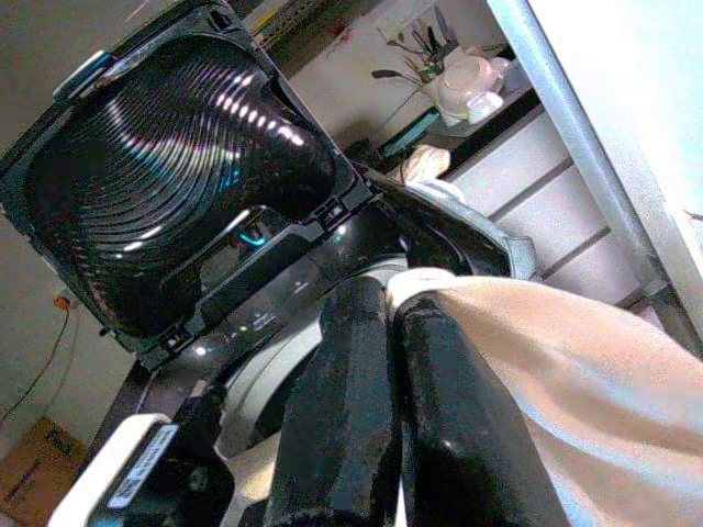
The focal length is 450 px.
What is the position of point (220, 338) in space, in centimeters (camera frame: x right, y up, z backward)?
(-24.0, -14.9, -83.0)

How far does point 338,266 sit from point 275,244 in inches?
4.60

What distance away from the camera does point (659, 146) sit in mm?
243

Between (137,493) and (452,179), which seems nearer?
(137,493)

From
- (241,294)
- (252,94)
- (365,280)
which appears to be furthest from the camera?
(241,294)

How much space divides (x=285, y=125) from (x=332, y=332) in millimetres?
638

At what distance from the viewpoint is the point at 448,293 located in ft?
0.312

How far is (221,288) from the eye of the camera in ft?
2.588

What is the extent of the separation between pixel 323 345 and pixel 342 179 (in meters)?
0.674

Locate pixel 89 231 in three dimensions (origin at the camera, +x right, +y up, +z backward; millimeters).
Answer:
(-407, 44, -697)

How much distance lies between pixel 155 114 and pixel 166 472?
61.9 cm

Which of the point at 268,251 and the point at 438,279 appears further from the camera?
the point at 268,251

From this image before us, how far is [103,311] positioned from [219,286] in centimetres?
19.4

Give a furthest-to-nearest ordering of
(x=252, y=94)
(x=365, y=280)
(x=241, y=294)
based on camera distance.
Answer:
(x=241, y=294)
(x=252, y=94)
(x=365, y=280)

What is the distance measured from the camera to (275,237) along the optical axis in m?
0.760

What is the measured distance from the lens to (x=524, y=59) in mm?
293

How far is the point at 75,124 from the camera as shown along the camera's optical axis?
25.98 inches

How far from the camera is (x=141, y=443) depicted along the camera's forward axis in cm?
16.2

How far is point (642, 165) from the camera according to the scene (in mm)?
263

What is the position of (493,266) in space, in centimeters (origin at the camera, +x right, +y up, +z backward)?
(13.4, -0.6, -40.7)

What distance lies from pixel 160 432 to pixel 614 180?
0.315 metres

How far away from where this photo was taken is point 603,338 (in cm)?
10.3

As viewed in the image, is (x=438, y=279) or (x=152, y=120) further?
(x=152, y=120)
